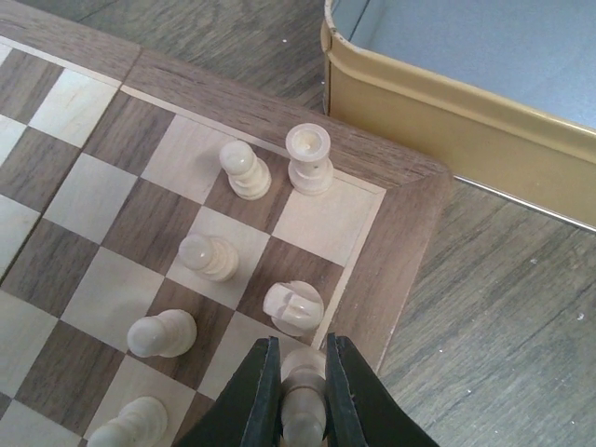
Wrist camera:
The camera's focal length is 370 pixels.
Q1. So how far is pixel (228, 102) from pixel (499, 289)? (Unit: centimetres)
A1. 13.8 centimetres.

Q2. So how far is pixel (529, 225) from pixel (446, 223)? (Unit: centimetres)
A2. 3.5 centimetres.

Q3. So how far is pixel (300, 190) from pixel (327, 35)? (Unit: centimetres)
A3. 5.4 centimetres.

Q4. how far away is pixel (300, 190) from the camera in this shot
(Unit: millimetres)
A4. 138 millimetres.

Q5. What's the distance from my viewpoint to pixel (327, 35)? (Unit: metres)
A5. 0.123 metres.

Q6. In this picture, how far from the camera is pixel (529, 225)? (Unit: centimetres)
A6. 15.7 centimetres.

